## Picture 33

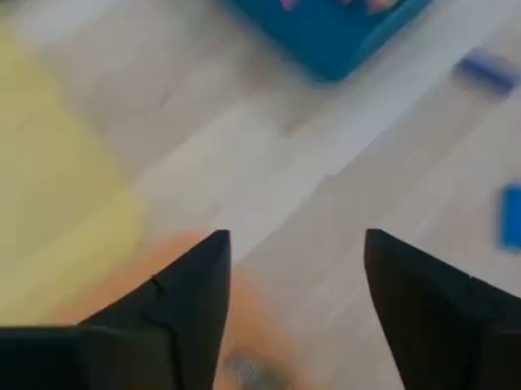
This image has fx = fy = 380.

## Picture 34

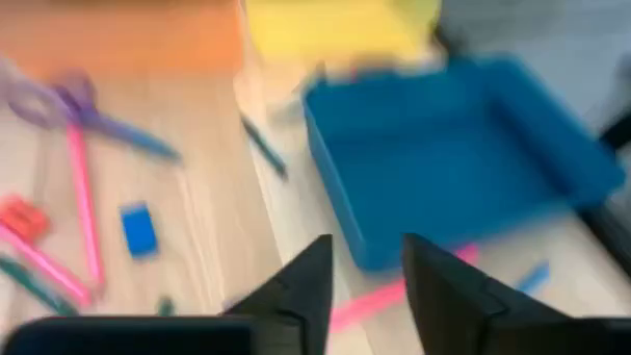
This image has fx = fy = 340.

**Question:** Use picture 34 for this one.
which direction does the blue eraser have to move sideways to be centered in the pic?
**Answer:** Right.

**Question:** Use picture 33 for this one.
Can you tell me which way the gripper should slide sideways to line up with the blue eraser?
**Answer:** Right.

